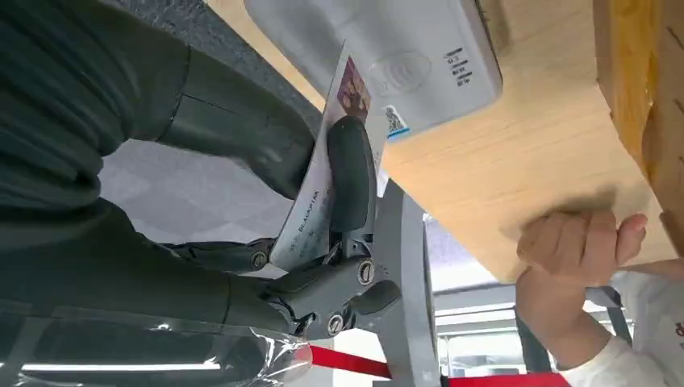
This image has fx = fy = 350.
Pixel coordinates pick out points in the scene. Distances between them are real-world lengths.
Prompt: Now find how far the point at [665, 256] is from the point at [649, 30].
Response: 21.3 inches.

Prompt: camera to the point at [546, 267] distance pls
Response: 14.0 inches.

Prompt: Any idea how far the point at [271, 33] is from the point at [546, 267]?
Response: 13.6 inches.

